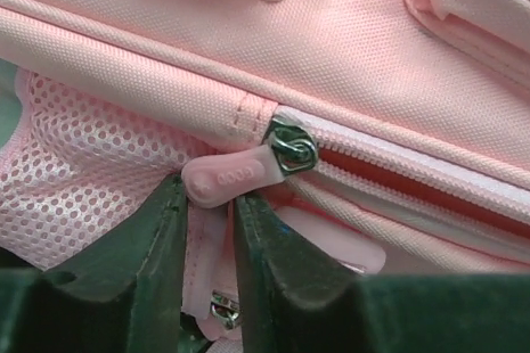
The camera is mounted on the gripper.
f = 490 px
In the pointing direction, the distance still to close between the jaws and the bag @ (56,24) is 1.7 cm.
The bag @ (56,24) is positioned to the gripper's left.
